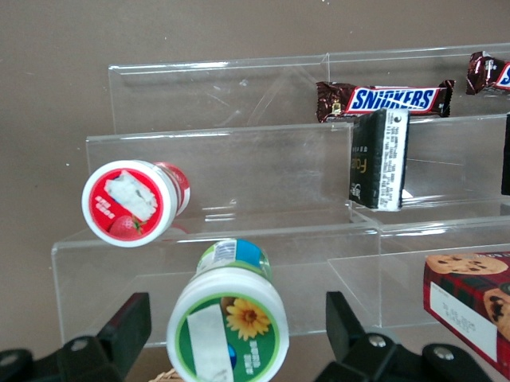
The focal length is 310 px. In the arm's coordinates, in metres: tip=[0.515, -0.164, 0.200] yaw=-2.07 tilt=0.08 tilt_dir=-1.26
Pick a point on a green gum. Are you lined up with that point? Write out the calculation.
Green gum: pixel (229, 325)
Going straight down, the gripper lands at: (239, 296)
Gap right in the picture ~ -0.004 m
Gap up in the picture ~ -0.002 m
Picture right, in the arm's axes = (cos(yaw), sin(yaw)) = (cos(-2.07), sin(-2.07)) = (-0.479, -0.878)
Picture up, in the arm's axes = (-sin(yaw), cos(yaw)) = (0.878, -0.479)
Move = gap right * picture right + gap up * picture up = -0.004 * (-0.479, -0.878) + (-0.002) * (0.878, -0.479) = (0.000, 0.004) m
Target = tip + move = (0.515, -0.164) + (0.000, 0.004) = (0.515, -0.160) m
Distance to move = sqrt(0.000**2 + 0.004**2) = 0.004 m
Lined up (within 0.02 m)? 0.004 < 0.02, so yes
